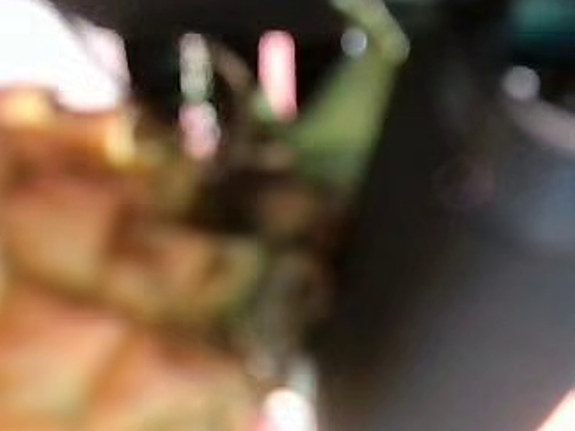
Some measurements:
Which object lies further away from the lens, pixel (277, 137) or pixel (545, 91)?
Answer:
Pixel (277, 137)
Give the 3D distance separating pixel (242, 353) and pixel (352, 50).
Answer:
0.053 meters
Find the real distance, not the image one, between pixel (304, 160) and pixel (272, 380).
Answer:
0.035 meters
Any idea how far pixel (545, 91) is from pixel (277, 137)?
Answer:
0.043 meters
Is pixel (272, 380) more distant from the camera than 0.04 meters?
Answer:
Yes
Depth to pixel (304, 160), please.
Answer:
0.088 meters
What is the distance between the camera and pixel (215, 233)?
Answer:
0.081 meters
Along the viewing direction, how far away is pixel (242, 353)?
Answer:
0.080 meters
